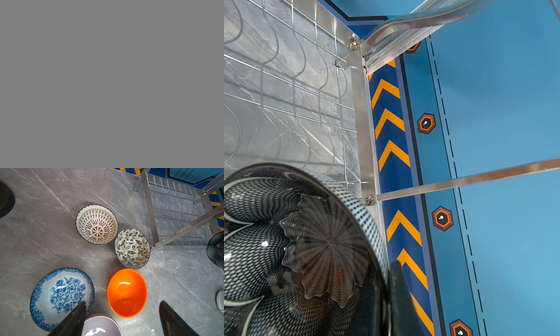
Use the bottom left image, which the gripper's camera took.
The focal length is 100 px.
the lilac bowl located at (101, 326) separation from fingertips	22 centimetres
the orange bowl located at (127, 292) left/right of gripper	right
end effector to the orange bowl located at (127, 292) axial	14 centimetres
